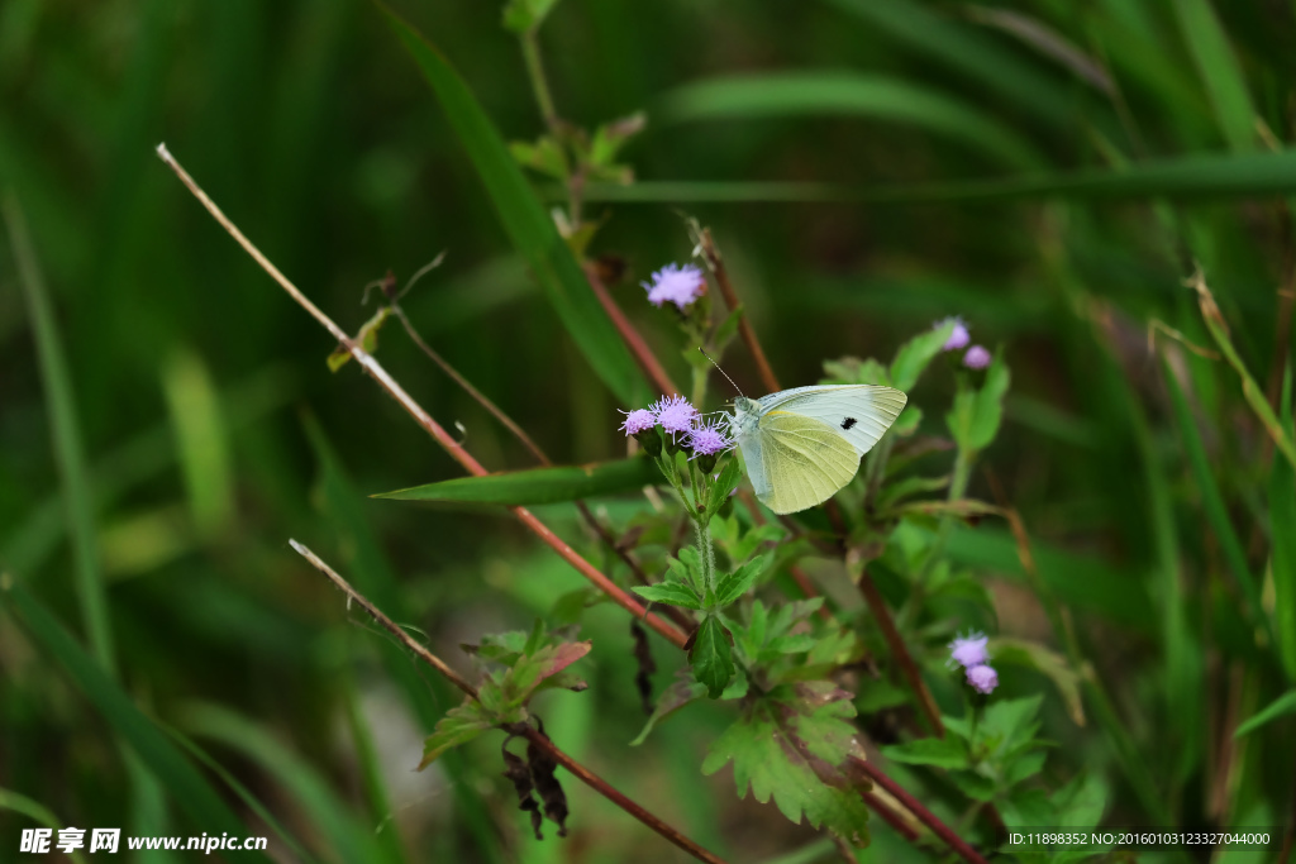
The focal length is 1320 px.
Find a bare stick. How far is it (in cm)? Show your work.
Position in the image: (425, 416)
Endpoints: (161, 156), (682, 645)
Size in pixels = sqrt((682 - 161)**2 + (645 - 156)**2) = 715 px
Real size ~ 11.7 cm
Distance = focal length * real size / size in pixels = 1320 * 11.7 / 715 = 21.6 cm
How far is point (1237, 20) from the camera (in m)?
0.33
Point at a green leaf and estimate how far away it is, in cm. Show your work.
Position in the image: (528, 218)
Endpoints: (387, 12), (633, 404)
Size in pixels = sqrt((633 - 387)**2 + (404 - 12)**2) = 463 px
Real size ~ 8.6 cm
Distance = focal length * real size / size in pixels = 1320 * 8.6 / 463 = 24.5 cm
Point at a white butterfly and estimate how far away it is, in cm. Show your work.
Position in the image: (810, 439)
Endpoints: (747, 469), (905, 395)
Size in pixels = sqrt((905 - 747)**2 + (469 - 395)**2) = 174 px
Real size ~ 3.0 cm
Distance = focal length * real size / size in pixels = 1320 * 3.0 / 174 = 22.8 cm
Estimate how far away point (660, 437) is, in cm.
20.0
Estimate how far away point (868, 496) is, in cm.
22.8
